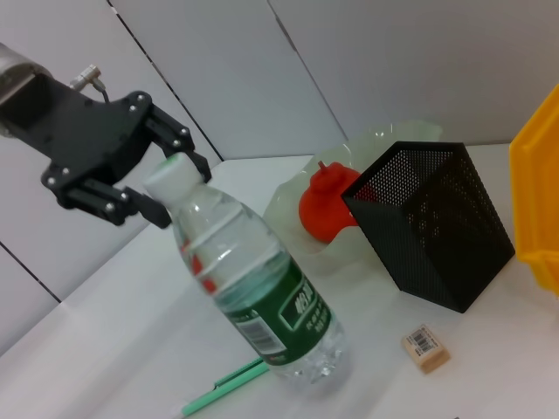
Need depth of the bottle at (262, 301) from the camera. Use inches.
13.8 in
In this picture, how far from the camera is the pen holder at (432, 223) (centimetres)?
37.7 cm
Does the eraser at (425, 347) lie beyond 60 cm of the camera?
No
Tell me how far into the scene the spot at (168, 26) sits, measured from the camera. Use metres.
0.867 m
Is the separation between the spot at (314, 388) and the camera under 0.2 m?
No
